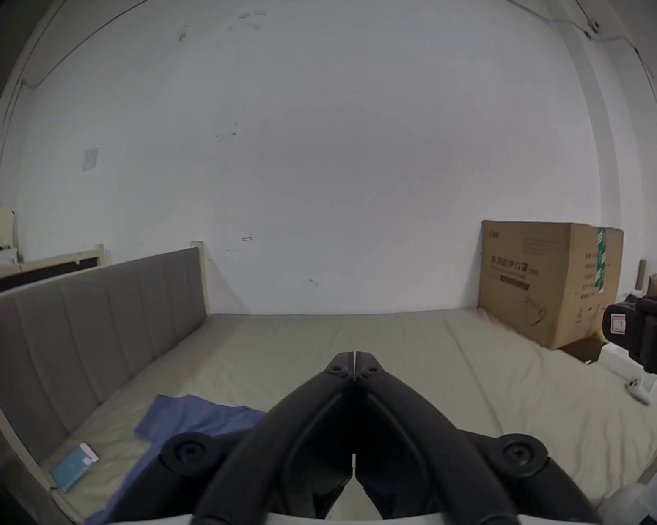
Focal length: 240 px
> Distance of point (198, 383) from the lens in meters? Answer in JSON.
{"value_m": 0.607}
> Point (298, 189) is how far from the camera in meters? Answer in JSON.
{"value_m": 1.123}
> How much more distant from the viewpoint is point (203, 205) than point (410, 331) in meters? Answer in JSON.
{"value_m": 0.182}
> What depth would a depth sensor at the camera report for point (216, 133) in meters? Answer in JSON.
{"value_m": 1.078}
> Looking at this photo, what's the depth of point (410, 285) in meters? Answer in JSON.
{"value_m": 1.182}
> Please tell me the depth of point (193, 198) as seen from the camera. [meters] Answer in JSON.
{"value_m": 1.133}
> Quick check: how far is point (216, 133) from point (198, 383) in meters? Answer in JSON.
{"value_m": 1.154}
